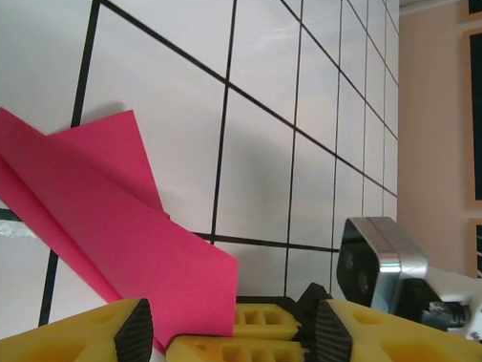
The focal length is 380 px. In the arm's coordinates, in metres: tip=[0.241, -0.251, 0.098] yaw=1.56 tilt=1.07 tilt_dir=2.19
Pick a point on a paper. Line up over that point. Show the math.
Paper: pixel (81, 188)
Going straight down, the gripper lands at: (40, 278)
Offset right in the image ≈ 0.010 m
Offset up in the image ≈ 0.034 m
Image right, in the arm's axes = (cos(yaw), sin(yaw)) = (cos(1.56), sin(1.56)) = (0.011, 1.000)
Image up, in the arm's axes = (-sin(yaw), cos(yaw)) = (-1.000, 0.011)
Move = offset right · image right + offset up · image up = 0.010 · (0.011, 1.000) + 0.034 · (-1.000, 0.011) = (-0.034, 0.010) m
New position = tip + move = (0.241, -0.251) + (-0.034, 0.010) = (0.207, -0.241) m
Length of the move = √((-0.034)² + 0.010²) = 0.035 m
Lined up before moving (within 0.02 m)? 0.035 ≥ 0.02, so no
